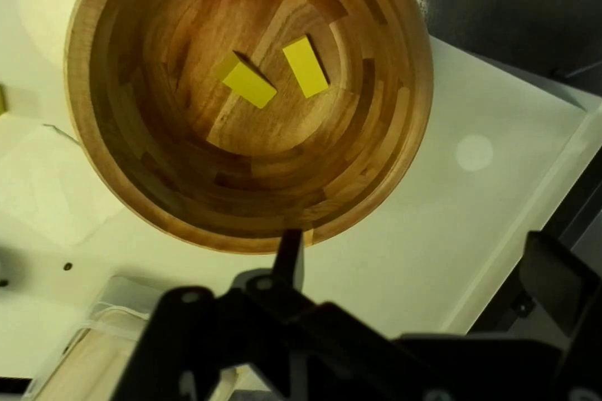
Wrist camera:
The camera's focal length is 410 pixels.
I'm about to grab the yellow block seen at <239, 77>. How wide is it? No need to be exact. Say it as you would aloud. thirty millimetres
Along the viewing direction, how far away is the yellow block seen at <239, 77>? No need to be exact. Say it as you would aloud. four hundred twenty-eight millimetres
